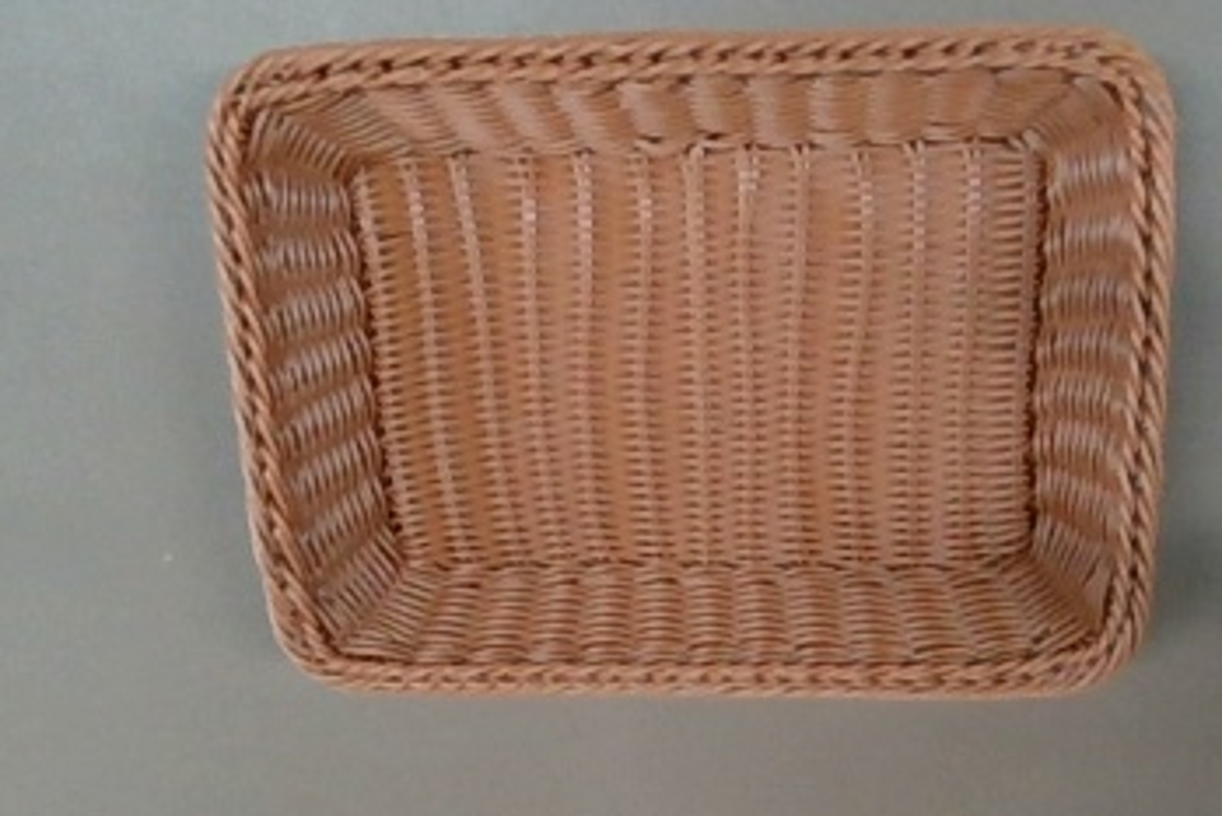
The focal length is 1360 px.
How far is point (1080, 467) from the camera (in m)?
0.54
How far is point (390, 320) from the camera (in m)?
0.56
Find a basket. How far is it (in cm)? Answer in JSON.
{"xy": [691, 362], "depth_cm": 56.1}
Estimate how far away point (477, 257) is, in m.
0.55
